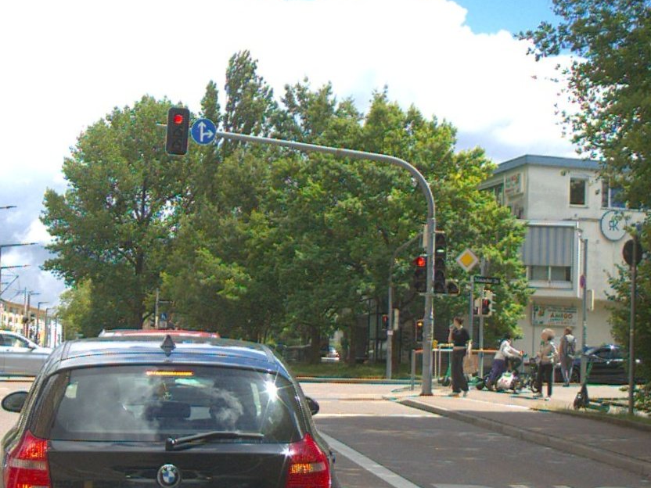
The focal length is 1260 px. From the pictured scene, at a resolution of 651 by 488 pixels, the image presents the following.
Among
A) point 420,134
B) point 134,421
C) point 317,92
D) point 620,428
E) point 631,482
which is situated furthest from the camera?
point 317,92

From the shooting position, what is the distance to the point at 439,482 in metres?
12.9

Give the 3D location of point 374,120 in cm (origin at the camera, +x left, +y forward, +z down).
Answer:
(-223, 6019, -554)

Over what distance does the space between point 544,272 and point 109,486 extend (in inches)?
2370

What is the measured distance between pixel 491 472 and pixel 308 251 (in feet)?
141

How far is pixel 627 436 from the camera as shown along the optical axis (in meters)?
17.9

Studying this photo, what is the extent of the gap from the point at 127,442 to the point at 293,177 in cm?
5689

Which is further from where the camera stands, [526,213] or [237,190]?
[237,190]

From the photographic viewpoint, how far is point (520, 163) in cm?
6502

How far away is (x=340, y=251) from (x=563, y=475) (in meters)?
45.0

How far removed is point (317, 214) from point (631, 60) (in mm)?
43839

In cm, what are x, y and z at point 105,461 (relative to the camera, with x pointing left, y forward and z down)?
(92, 519, 87)

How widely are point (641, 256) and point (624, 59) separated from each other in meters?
5.37

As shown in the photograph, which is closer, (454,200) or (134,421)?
(134,421)

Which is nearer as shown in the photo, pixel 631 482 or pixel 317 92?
pixel 631 482

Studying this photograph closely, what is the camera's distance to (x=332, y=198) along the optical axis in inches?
2544

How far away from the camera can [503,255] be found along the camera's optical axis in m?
58.7

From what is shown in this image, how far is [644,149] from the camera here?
14649 millimetres

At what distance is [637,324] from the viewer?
2327cm

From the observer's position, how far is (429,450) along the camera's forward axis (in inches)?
651

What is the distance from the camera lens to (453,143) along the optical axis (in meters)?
63.3

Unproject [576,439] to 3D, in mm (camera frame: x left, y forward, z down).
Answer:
(-3336, 17286, 2509)

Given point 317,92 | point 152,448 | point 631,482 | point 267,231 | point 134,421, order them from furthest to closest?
point 317,92 → point 267,231 → point 631,482 → point 134,421 → point 152,448
